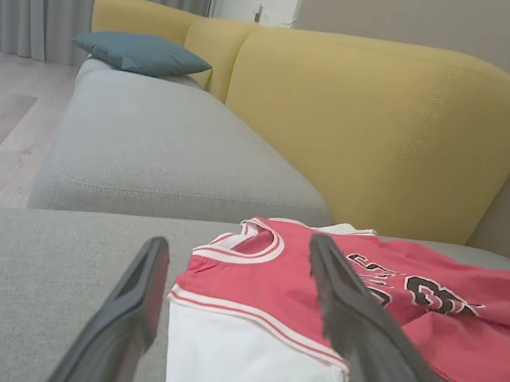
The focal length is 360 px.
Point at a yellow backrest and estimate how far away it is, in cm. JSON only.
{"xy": [394, 118], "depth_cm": 67.0}
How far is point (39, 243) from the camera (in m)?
0.336
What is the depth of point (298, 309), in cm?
31.4
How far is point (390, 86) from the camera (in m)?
0.695
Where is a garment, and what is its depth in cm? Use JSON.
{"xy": [489, 322], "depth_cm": 36.3}
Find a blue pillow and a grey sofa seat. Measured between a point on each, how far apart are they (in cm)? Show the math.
Blue pillow: at (143, 54), depth ≈ 153.4 cm
Grey sofa seat: at (156, 155), depth ≈ 66.5 cm
Difference across the image ≈ 63.5 cm
Depth difference = 153.4 − 66.5 = 86.9 cm
Distance = √(difference across the image² + depth difference²) = √(63.5² + 86.9²) = 107.6 cm
